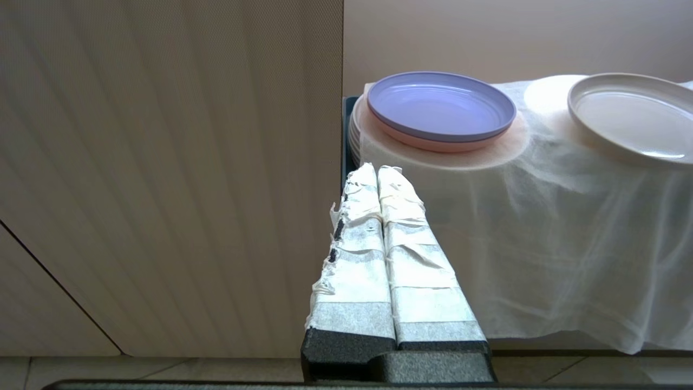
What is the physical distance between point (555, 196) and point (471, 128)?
0.133 meters

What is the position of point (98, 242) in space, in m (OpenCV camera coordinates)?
(-0.317, 0.053, 0.448)

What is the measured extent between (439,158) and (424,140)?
2.9 cm

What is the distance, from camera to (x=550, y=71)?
662 millimetres

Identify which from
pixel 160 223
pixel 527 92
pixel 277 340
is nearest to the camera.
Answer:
pixel 160 223

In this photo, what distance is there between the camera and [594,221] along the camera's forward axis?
44.6cm

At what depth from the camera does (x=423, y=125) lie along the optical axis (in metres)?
0.465

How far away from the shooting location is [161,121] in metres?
0.326

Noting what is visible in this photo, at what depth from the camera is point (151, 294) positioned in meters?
0.527

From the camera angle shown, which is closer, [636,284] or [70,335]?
[636,284]

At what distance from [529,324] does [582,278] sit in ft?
0.327

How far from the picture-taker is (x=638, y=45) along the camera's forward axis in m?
0.636

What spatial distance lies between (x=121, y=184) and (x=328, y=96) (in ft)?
0.820

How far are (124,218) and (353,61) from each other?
0.460 metres

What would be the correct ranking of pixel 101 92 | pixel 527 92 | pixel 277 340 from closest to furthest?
pixel 101 92 → pixel 527 92 → pixel 277 340

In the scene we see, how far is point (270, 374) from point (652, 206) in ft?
2.229

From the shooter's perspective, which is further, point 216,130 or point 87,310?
point 87,310

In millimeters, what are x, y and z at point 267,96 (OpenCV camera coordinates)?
(-69, -91, 308)

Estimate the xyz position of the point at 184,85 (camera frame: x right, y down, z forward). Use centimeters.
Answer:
(-14.0, -9.9, 30.2)

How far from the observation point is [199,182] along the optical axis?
37.6 centimetres

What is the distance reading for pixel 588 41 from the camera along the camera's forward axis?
2.067 ft

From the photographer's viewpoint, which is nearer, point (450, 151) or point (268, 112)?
point (268, 112)

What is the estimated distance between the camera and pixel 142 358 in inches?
27.47
